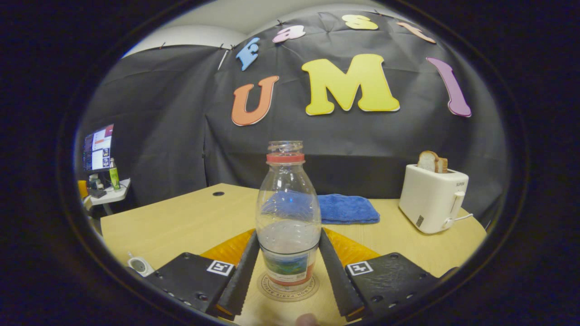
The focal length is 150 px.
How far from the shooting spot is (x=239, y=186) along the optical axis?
733 millimetres

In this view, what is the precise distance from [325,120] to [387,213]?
16.98 inches

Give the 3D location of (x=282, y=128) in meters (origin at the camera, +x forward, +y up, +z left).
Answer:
(0.612, 0.188, 0.037)

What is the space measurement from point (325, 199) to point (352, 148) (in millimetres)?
220

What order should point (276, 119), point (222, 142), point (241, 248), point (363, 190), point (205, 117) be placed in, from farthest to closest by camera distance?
point (205, 117), point (222, 142), point (276, 119), point (363, 190), point (241, 248)

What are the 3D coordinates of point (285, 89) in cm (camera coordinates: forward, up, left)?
(60.6, 41.5, 2.5)

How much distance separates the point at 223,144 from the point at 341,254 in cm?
88.3

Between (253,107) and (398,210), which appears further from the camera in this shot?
(253,107)

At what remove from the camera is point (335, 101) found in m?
0.488

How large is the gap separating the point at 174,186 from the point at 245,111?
77.4cm

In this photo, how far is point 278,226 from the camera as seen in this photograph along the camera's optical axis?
0.107 m

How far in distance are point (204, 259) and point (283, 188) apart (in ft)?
0.286

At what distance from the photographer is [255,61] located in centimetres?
73.0

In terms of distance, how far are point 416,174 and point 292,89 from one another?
623 millimetres

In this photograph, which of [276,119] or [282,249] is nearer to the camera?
[282,249]

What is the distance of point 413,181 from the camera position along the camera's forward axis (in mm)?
290

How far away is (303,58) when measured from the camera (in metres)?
0.536

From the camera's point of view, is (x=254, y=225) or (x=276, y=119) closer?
(x=254, y=225)

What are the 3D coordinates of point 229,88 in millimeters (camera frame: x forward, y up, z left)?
(839, 637, 442)

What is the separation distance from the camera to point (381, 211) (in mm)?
373

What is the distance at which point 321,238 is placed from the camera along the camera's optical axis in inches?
4.85

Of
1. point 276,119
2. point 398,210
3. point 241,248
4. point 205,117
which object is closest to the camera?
point 241,248

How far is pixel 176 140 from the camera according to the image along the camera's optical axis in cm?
79.6
